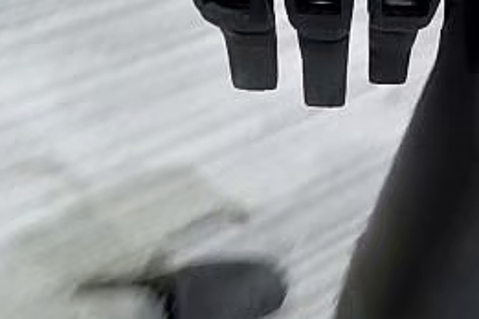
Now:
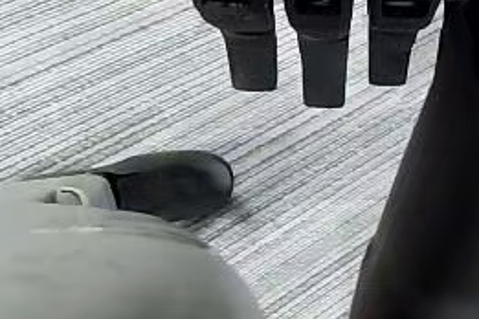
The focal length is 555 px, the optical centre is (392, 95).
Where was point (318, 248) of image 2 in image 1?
out of view
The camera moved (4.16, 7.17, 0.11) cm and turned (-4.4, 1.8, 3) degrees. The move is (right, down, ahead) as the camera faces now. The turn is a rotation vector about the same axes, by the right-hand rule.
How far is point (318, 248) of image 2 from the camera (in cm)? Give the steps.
In image 1: out of view, so can't triangulate
Estimated depth ≈ 64.4 cm
